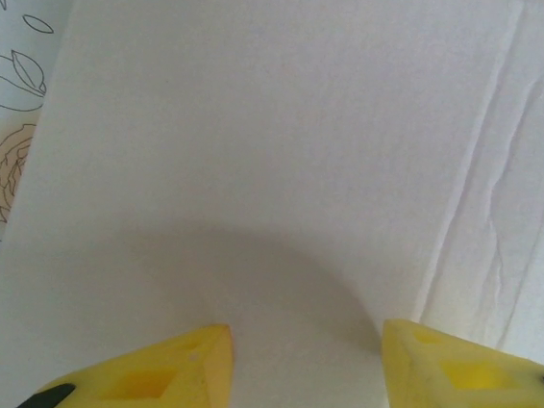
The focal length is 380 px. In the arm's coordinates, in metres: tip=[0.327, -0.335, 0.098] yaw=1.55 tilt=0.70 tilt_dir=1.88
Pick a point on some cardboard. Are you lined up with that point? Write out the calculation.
Cardboard: at (307, 159)
Going straight down, the gripper lands at: (267, 311)
Gap right in the image ≈ 0.018 m
Gap up in the image ≈ 0.041 m
Image right, in the arm's axes = (cos(yaw), sin(yaw)) = (cos(1.55), sin(1.55)) = (0.021, 1.000)
Image up, in the arm's axes = (-sin(yaw), cos(yaw)) = (-1.000, 0.021)
Move = gap right × image right + gap up × image up = 0.018 × (0.021, 1.000) + 0.041 × (-1.000, 0.021) = (-0.041, 0.019) m
Goal = tip + move = (0.327, -0.335) + (-0.041, 0.019) = (0.286, -0.316) m
Length of the move = √((-0.041)² + 0.019²) = 0.045 m
Lined up (within 0.02 m)? 0.045 ≥ 0.02, so no
